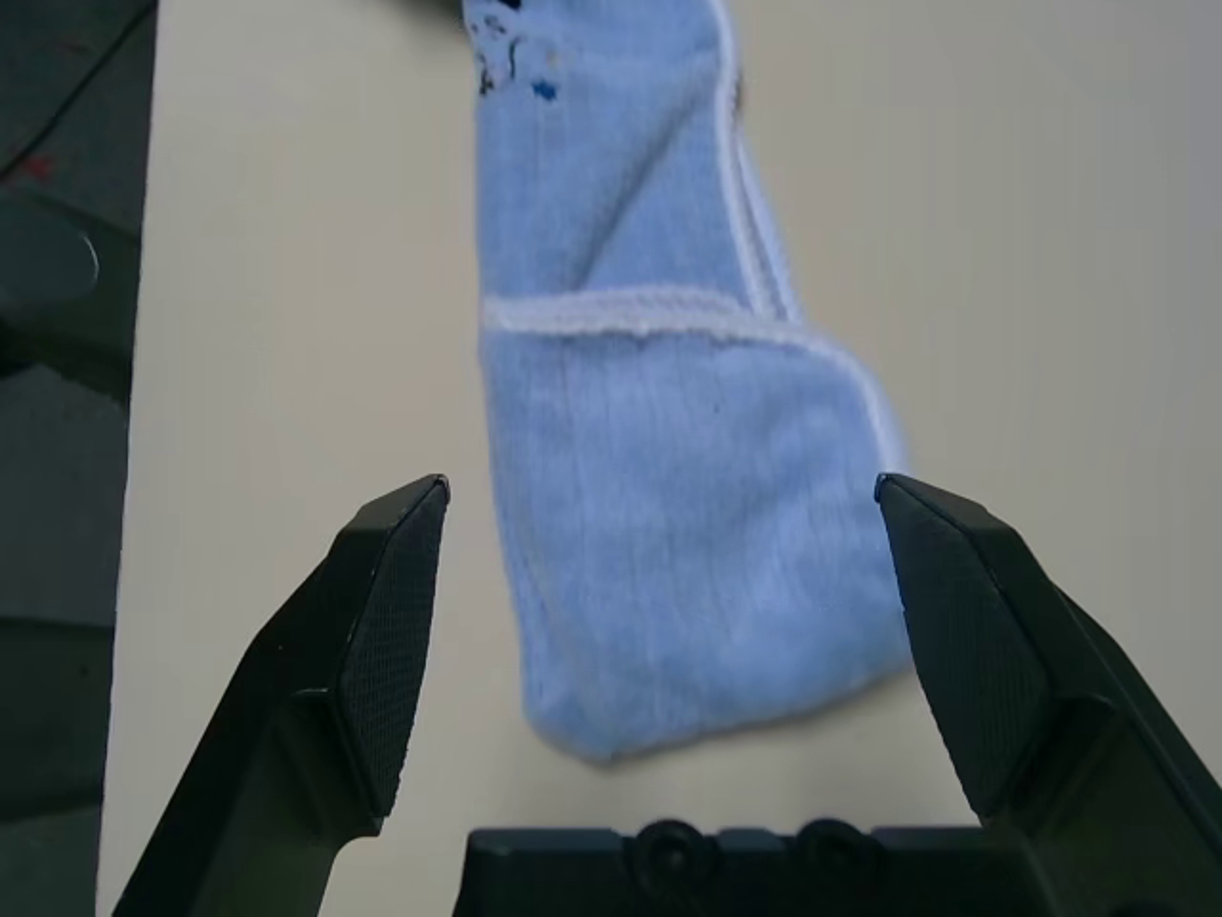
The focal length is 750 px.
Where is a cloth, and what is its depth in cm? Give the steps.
Location: (694, 447)
Edge pixels: (488, 386), (828, 340)
Size in the image = sqrt((828 - 488)^2 + (386 - 340)^2) = 343 px
Physical size: about 11.6 cm
Depth = focal length * physical size / size in the image = 750 * 11.6 / 343 = 25.4 cm
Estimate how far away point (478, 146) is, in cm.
30.2
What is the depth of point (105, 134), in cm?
120.5
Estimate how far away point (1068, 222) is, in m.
0.298
